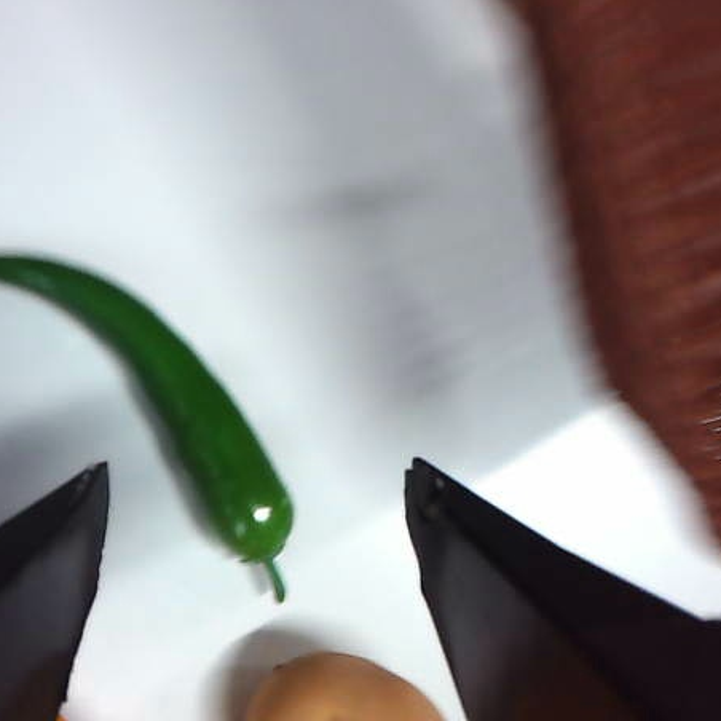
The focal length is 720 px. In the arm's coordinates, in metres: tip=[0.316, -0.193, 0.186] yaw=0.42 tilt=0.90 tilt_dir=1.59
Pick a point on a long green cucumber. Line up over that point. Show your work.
Long green cucumber: pixel (163, 378)
Where the gripper would land: (62, 605)
Gap right in the picture ≈ 0.021 m
Gap up in the picture ≈ 0.077 m
Picture right, in the arm's axes = (cos(yaw), sin(yaw)) = (cos(0.42), sin(0.42)) = (0.913, 0.408)
Picture up, in the arm's axes = (-sin(yaw), cos(yaw)) = (-0.408, 0.913)
Move = gap right · picture right + gap up · picture up = 0.021 · (0.913, 0.408) + 0.077 · (-0.408, 0.913) = (-0.012, 0.079) m
Target = tip + move = (0.316, -0.193) + (-0.012, 0.079) = (0.304, -0.114) m
Distance to move = √((-0.012)² + 0.079²) = 0.080 m
Lined up before moving (within 0.02 m)? 0.080 ≥ 0.02, so no
